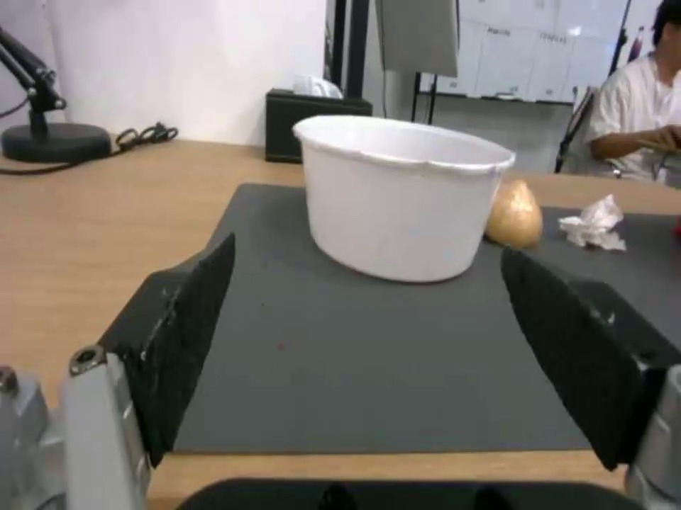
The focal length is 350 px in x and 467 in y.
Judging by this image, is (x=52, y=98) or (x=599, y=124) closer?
(x=52, y=98)

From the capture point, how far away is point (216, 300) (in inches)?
4.54

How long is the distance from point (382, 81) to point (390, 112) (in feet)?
0.894

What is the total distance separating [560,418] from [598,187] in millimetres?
730

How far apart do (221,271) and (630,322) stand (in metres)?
0.116

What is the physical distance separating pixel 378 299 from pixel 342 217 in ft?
0.216

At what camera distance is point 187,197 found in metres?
0.471

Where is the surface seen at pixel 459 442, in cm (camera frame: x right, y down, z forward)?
(7.0, 8.2, 20.1)

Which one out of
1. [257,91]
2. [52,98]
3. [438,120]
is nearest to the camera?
[52,98]

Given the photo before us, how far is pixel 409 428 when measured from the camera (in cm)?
20.5

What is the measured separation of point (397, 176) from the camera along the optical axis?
0.285 m

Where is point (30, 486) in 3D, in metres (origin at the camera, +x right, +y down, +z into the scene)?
(-0.063, 0.036, 0.070)

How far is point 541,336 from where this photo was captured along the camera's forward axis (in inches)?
3.91

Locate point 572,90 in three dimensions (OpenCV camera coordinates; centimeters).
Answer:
(194.4, -102.9, 285.1)

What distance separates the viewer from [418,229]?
0.304m

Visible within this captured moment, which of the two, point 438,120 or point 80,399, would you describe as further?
point 438,120

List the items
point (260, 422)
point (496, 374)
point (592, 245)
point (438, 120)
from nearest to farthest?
point (260, 422) < point (496, 374) < point (592, 245) < point (438, 120)

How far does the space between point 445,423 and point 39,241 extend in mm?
389

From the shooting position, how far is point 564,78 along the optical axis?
2817 mm

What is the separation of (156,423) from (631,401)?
0.106 m

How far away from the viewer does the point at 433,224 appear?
30.4 cm

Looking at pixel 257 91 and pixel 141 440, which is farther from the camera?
pixel 257 91

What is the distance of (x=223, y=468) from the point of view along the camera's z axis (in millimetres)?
177
